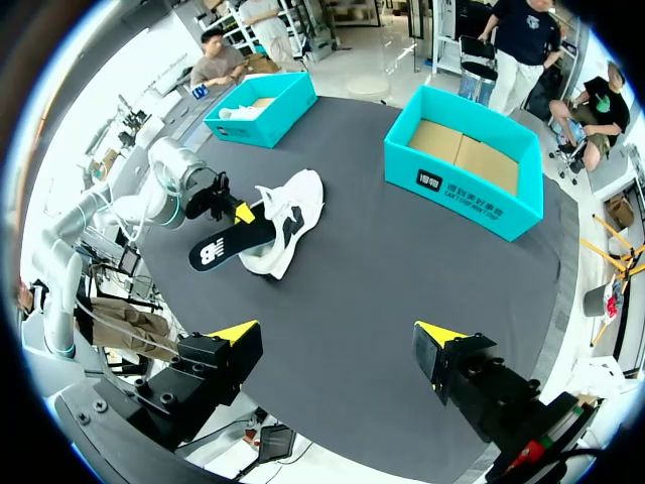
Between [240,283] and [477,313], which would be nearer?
[477,313]

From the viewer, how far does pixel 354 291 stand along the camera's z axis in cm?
44.6

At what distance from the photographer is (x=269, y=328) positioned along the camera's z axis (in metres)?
0.457

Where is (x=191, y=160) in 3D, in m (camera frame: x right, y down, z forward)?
(-0.335, -0.200, 0.370)

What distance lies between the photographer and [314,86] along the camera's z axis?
2025 millimetres

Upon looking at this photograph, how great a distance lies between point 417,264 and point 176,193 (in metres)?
0.592

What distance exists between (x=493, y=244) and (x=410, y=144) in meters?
0.352

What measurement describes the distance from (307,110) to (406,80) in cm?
201.6

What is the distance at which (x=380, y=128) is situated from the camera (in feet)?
1.893

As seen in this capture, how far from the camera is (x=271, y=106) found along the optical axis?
53.5cm

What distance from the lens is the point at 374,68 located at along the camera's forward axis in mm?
1977

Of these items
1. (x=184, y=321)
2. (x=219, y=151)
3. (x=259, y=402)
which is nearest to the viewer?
(x=259, y=402)

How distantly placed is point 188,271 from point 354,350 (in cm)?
56.0

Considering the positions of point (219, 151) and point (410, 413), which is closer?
point (410, 413)

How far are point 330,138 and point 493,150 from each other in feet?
1.708

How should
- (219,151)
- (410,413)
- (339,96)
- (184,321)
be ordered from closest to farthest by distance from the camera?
(410,413), (184,321), (219,151), (339,96)

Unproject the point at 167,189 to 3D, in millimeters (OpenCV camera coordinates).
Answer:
(-417, -145, 379)

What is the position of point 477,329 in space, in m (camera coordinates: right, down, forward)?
(0.302, 0.176, 0.364)

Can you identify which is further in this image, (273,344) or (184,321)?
(184,321)

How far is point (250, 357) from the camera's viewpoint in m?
0.086

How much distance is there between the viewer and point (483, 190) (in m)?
0.334

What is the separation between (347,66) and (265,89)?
90.12 inches

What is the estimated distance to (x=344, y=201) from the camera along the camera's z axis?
1.701 ft
